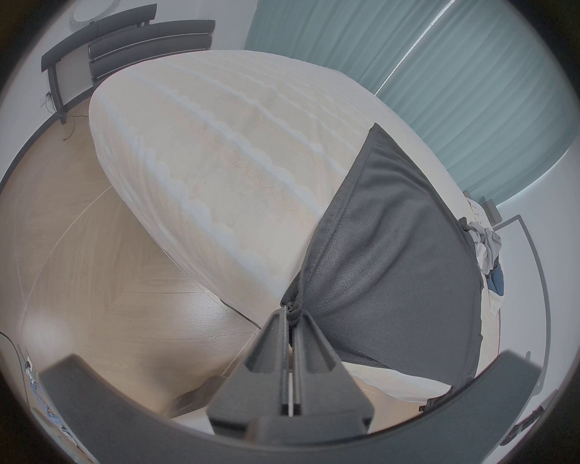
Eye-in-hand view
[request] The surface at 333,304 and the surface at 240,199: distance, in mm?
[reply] 108 millimetres
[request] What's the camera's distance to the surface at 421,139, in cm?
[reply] 82.8 centimetres
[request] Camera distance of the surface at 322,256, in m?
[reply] 0.119 metres
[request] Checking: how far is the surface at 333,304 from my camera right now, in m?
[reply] 0.113 metres
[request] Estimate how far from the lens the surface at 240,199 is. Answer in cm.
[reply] 11.7 centimetres
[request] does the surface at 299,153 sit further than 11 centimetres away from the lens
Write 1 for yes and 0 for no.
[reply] 1
